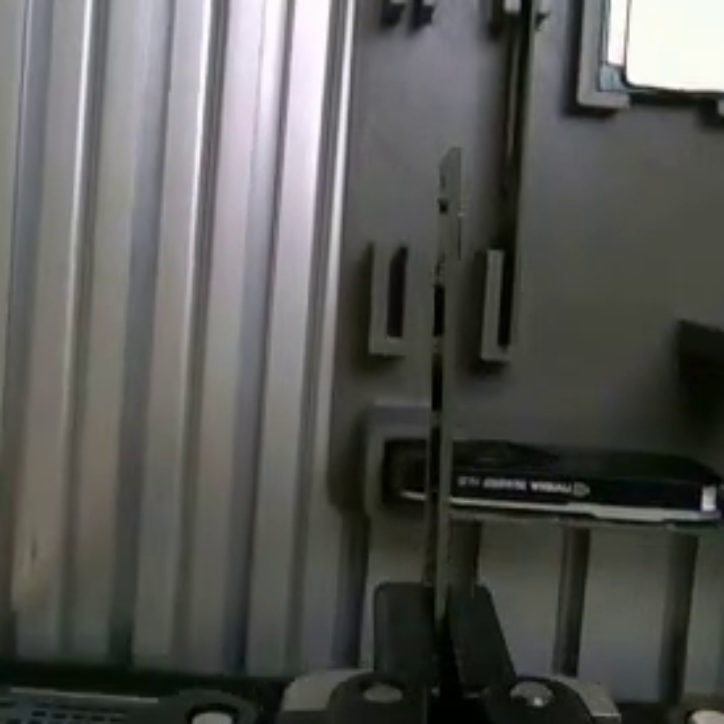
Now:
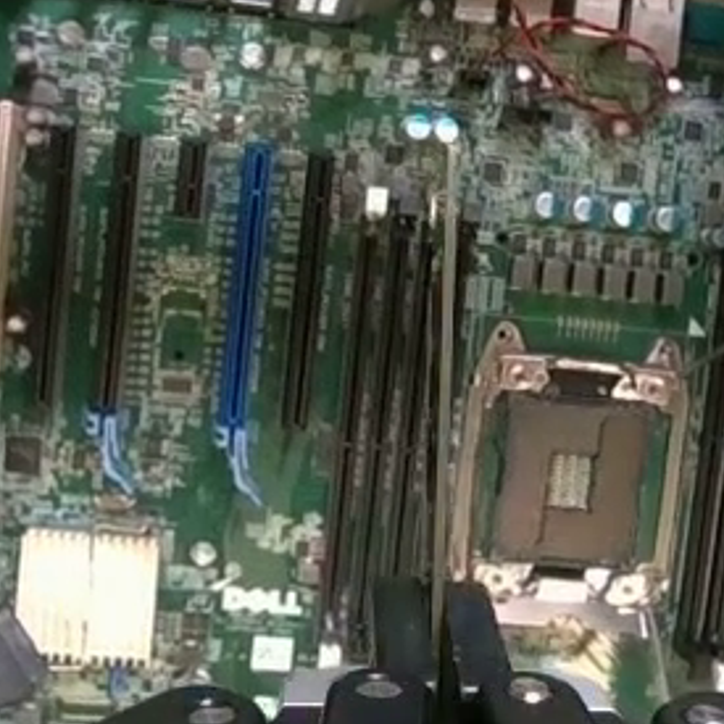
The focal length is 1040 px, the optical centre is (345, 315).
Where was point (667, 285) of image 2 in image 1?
out of view
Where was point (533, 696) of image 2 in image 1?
on the gripper
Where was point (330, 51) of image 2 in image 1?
out of view
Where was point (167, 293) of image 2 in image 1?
out of view
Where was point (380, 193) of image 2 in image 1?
out of view
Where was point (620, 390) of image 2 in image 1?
out of view
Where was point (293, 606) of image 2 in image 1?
out of view
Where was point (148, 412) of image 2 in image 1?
out of view
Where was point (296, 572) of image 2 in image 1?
out of view
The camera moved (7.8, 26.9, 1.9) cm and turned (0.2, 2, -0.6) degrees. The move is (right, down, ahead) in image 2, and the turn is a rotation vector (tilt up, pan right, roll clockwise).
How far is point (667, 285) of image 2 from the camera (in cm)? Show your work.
In image 1: out of view, so can't triangulate
Estimated depth ≈ 35.0 cm
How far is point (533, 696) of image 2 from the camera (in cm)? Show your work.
In image 1: it moves with the camera, so can't triangulate
Estimated depth ≈ 11.1 cm
